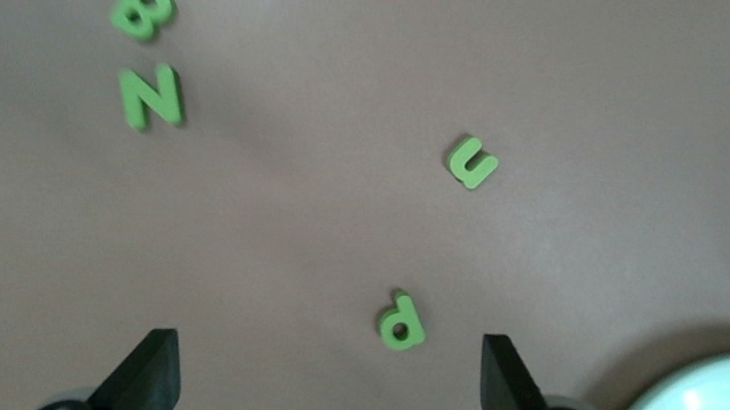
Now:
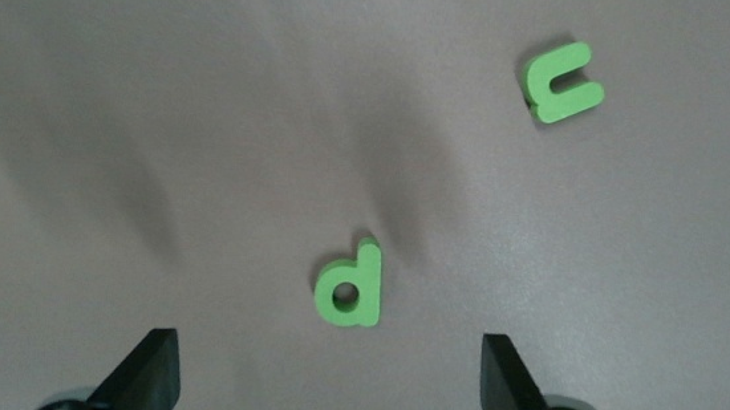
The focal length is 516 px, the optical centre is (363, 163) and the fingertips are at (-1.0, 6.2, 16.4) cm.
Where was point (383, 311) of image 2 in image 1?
[426, 331]
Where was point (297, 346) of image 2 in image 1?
[385, 371]
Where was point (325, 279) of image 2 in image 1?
[385, 325]
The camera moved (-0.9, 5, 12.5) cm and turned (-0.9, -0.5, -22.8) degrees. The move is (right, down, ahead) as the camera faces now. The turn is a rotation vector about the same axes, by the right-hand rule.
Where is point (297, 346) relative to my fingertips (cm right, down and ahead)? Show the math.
In image 1: (385, 371)
Lens distortion: small, but the point shifts too little to triangulate reliably
Depth by eye ~ 20.5 cm
Right of the camera = (x - centre x) * depth / focal length = (297 - 363) * 20.5 / 516 = -2.6 cm
Down from the camera = (y - centre y) * depth / focal length = (346 - 163) * 20.5 / 516 = 7.3 cm
From the fingertips = (right, down, depth) - fingertips = (-2.6, 7.3, 20.5) - (-1.0, 6.2, 16.4) = (-1.6, 1.1, 4.1) cm
Between the fingers? no
